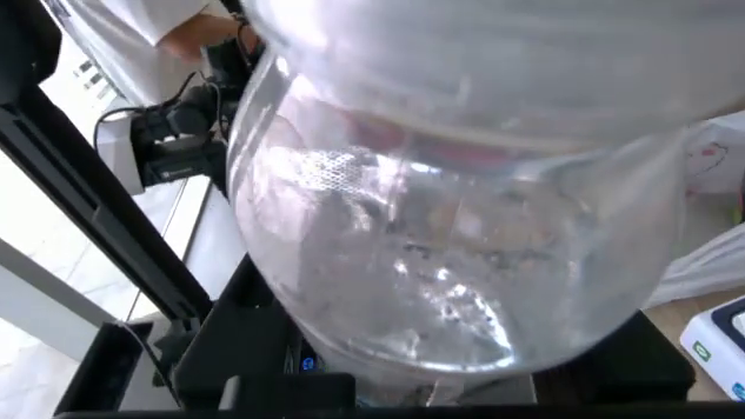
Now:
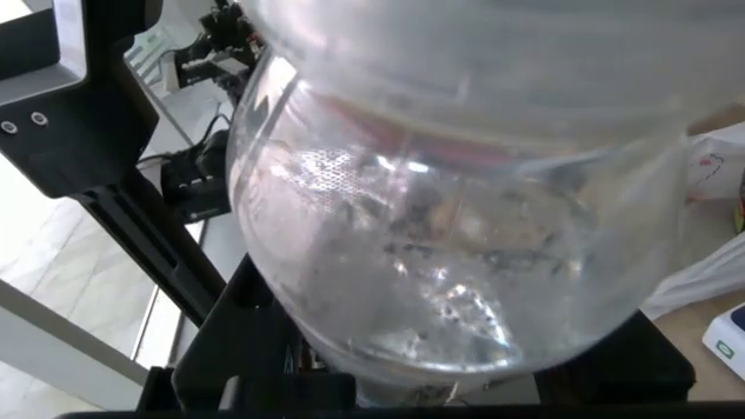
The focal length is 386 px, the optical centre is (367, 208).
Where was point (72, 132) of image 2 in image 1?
out of view
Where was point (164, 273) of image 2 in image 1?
[85, 215]
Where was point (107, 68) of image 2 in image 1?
out of view
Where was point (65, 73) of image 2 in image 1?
out of view
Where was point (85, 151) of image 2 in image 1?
out of view
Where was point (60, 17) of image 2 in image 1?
out of view
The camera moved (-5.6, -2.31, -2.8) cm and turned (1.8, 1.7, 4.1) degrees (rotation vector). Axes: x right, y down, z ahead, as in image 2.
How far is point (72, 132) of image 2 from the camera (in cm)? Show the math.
In image 1: out of view, so can't triangulate
Estimated depth ≈ 22.8 cm
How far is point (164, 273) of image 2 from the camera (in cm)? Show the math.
In image 1: (85, 215)
Lens distortion: small
With the camera's turn undone = (85, 215) rotated by (-1.8, -1.7, -4.1) degrees = (68, 248)
Shift in x = 68 - 164 = -96 px
Pixels from centre = 68 - 367 = -299 px
Depth = (focal length · move right - pixels from centre · move ahead) / shift = (386 · (-5.6) - (-299) · (-2.8)) / (-96) = (-2161.6 - 837.2) / (-96) = -2998.8 / (-96) = 31.2 cm
